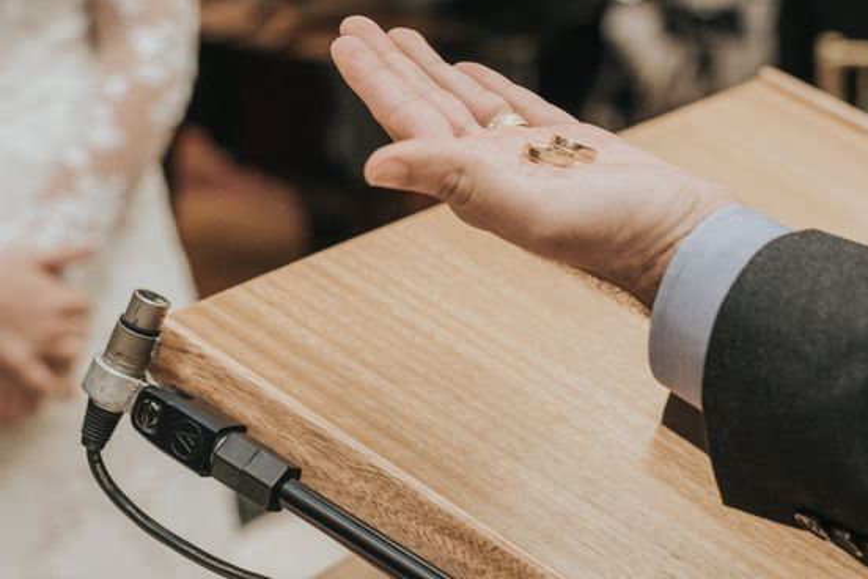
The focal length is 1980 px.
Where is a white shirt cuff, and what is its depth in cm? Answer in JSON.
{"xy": [702, 295], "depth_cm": 86.0}
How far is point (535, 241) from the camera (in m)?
0.853
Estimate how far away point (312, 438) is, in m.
0.846
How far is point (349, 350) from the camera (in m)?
0.915
